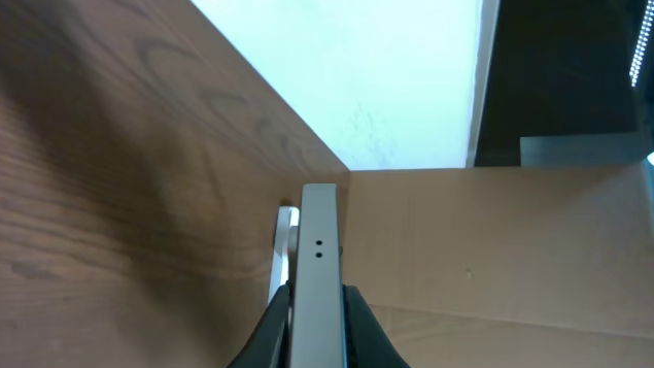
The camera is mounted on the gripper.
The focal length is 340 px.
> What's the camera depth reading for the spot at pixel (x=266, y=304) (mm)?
around 619 mm
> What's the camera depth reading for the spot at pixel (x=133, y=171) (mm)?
around 360 mm
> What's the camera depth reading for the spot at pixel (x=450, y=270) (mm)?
around 919 mm
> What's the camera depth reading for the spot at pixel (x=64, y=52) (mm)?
around 294 mm
